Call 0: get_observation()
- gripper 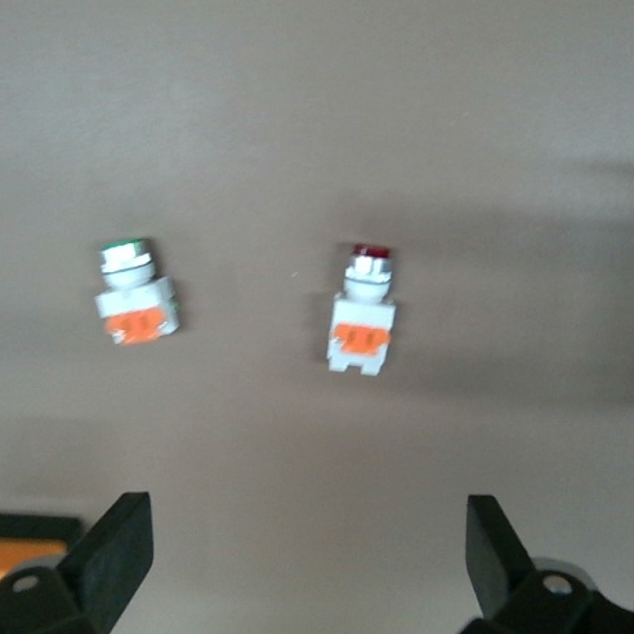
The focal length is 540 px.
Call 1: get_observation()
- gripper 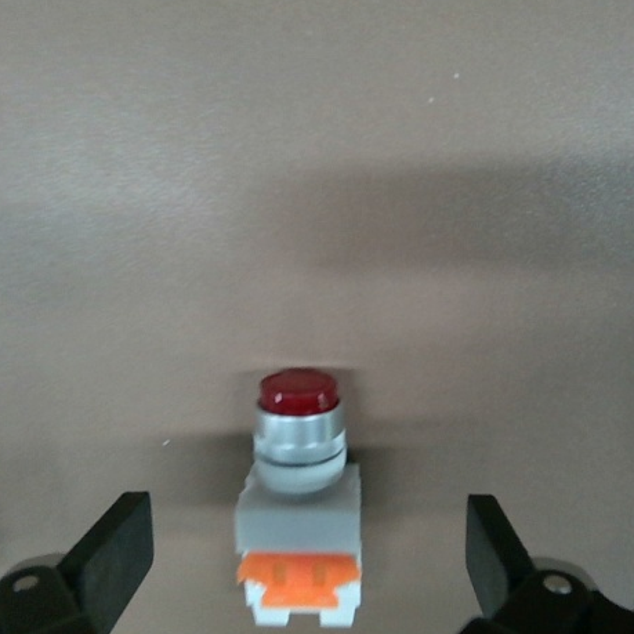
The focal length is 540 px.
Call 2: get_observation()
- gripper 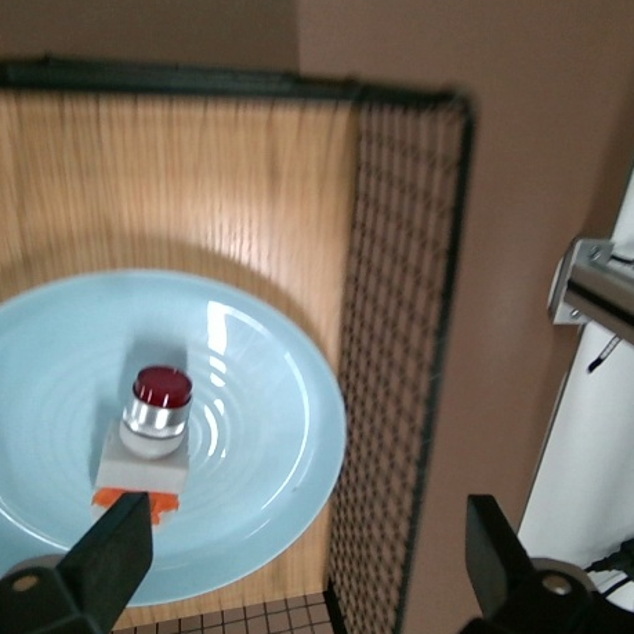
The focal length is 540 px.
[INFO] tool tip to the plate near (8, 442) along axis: 3 in.
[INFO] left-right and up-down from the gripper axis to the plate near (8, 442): Left by 6 in, up by 0 in.
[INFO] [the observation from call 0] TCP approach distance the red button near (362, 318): 7 in.
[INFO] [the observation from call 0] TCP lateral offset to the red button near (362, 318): Right by 1 in.
